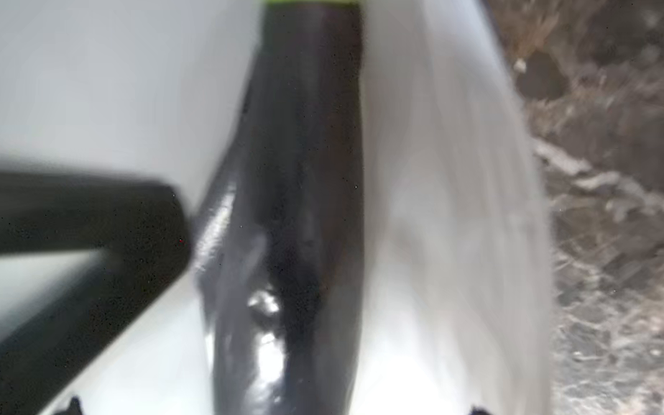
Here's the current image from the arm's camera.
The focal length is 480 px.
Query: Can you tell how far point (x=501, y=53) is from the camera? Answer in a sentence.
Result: The range from the camera to point (x=501, y=53) is 18.0 cm.
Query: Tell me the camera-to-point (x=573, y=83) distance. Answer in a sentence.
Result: The camera sees point (x=573, y=83) at a depth of 17.1 cm.
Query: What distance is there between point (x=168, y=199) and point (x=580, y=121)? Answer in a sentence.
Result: The real-world distance between point (x=168, y=199) and point (x=580, y=121) is approximately 14.3 cm.
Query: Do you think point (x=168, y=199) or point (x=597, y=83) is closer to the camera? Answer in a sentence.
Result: Point (x=168, y=199) and point (x=597, y=83) differ in depth, and the closer of them is point (x=168, y=199).
